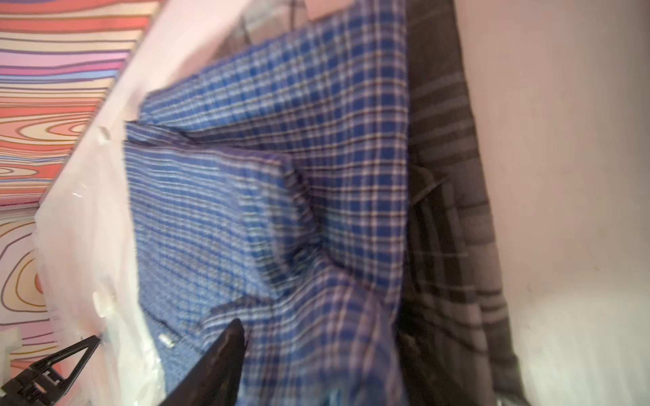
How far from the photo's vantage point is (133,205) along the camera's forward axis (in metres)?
0.180

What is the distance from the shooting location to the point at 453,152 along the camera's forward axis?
99 millimetres

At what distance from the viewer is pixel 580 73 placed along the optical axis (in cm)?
7.9

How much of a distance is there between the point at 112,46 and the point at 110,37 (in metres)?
0.011

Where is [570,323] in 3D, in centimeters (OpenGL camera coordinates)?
(9.9, -4.4, -8.9)

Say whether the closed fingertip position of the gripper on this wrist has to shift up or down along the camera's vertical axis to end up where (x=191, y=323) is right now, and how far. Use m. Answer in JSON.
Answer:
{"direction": "down", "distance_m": 0.026}

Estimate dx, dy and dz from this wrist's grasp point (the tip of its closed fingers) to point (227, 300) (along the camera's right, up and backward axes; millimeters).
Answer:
(-52, -1, -34)

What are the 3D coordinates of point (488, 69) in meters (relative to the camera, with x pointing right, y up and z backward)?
(0.069, 0.051, -0.092)

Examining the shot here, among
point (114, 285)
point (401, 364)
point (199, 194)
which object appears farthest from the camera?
point (114, 285)

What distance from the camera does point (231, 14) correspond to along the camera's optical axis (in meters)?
0.152

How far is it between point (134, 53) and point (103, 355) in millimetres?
507

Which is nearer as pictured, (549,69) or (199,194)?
(549,69)

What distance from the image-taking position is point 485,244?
97mm

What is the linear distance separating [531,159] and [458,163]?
0.081 feet

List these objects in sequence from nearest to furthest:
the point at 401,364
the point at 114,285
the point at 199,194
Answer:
the point at 401,364 < the point at 199,194 < the point at 114,285

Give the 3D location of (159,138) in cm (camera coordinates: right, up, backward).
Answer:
(-10.2, 3.9, -14.7)

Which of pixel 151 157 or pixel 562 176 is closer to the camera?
pixel 562 176

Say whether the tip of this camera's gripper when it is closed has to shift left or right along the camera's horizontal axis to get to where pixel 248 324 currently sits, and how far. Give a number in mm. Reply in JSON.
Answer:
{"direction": "left", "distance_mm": 35}

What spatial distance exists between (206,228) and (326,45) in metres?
0.106

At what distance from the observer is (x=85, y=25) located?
231mm

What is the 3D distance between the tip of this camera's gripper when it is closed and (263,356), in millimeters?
28

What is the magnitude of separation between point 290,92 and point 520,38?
0.294 feet

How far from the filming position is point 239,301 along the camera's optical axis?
0.125 metres

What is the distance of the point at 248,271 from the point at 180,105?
0.095m

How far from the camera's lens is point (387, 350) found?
71 millimetres

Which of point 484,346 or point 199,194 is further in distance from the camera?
point 199,194

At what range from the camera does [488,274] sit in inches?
3.86
